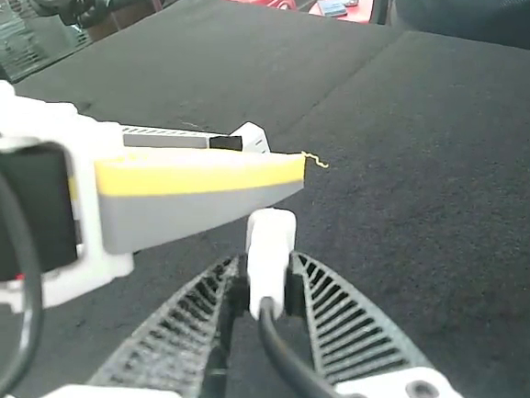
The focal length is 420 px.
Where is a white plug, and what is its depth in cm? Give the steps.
Pixel: (268, 247)
Edges: (247, 262), (288, 265)
Size in the image = sqrt((288 - 247)**2 + (265 - 262)**2) = 41 px
Physical size ~ 1.2 cm
Distance = focal length * physical size / size in the image = 420 * 1.2 / 41 = 12.3 cm
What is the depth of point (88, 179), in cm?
9.9
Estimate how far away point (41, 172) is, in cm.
9.4
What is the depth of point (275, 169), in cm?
12.0
